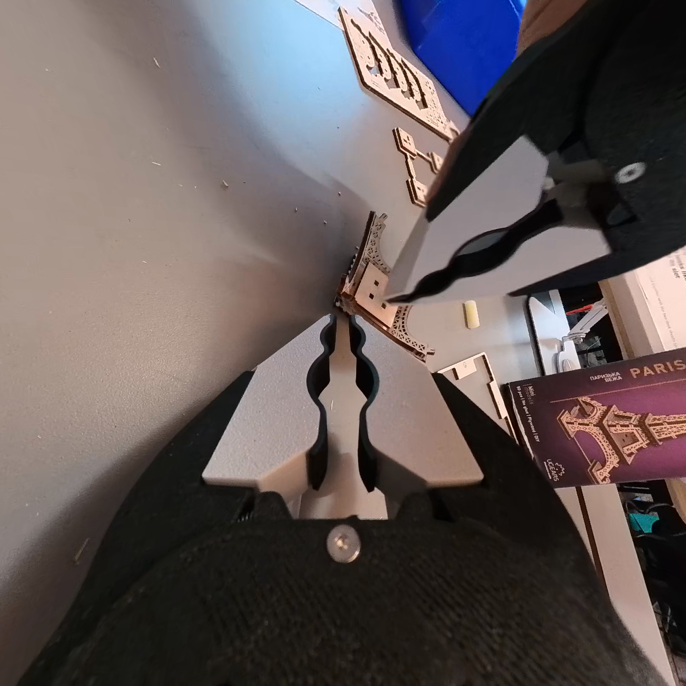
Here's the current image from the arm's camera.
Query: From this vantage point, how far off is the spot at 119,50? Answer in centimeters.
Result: 13cm
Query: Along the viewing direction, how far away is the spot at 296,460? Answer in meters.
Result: 0.07m
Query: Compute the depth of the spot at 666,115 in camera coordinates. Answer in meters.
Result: 0.08m
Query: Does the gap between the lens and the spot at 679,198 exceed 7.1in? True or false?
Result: false
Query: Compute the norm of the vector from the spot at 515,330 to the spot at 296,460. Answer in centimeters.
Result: 36cm
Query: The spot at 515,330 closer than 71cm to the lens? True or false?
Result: true
